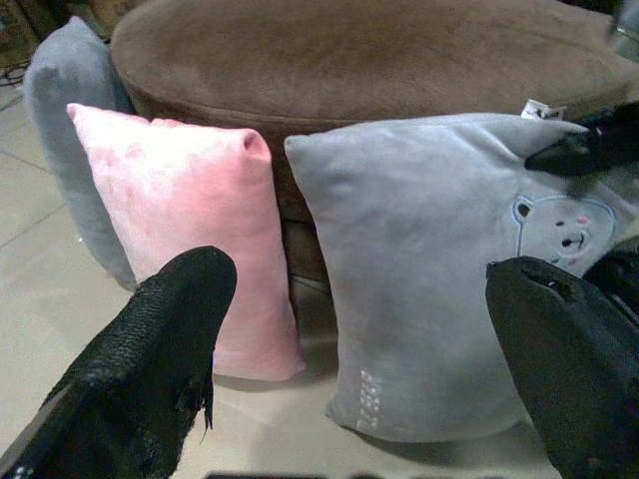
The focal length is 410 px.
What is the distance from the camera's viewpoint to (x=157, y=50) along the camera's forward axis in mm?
482

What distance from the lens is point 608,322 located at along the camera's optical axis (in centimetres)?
6.8

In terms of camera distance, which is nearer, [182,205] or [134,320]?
[134,320]

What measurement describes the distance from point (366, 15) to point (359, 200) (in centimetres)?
22.0

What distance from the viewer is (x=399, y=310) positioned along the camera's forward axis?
344 mm

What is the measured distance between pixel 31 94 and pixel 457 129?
488 millimetres

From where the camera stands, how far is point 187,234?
388 mm

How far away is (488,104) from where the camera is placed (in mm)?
343

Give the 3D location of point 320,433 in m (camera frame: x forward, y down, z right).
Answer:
(0.517, 0.249, -0.003)

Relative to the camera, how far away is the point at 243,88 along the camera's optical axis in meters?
0.404

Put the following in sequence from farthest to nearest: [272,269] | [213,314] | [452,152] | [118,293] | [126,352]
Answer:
1. [118,293]
2. [272,269]
3. [452,152]
4. [213,314]
5. [126,352]

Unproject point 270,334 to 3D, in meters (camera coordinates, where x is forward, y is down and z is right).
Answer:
(0.479, 0.113, -0.063)

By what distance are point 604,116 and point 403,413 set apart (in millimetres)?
311

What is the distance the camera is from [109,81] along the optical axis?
54.9 centimetres

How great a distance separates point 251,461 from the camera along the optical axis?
0.505 meters

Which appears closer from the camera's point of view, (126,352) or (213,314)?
(126,352)

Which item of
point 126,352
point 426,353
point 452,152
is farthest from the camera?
point 426,353

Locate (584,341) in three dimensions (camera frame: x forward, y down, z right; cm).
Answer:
(6.8, 1.7, 4.4)

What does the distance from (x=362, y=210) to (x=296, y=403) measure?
343 millimetres

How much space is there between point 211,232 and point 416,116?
212 mm

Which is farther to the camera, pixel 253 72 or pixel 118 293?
pixel 118 293

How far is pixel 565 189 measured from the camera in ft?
0.912

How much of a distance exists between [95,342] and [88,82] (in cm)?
56.8
